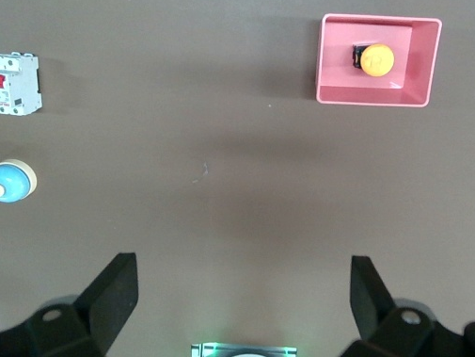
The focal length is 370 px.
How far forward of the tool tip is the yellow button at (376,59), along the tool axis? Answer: 28.0 cm
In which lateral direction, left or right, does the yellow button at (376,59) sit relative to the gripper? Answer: Right
